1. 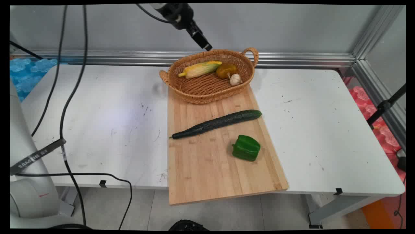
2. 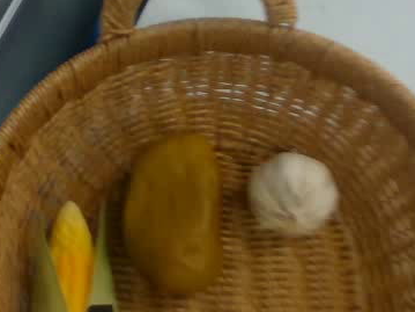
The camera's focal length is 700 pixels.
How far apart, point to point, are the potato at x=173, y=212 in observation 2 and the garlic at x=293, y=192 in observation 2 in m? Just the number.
0.065
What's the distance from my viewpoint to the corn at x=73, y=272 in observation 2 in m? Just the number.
0.367
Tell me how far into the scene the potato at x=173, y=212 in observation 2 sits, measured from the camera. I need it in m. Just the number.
0.370
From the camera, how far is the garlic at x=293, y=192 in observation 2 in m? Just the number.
0.381
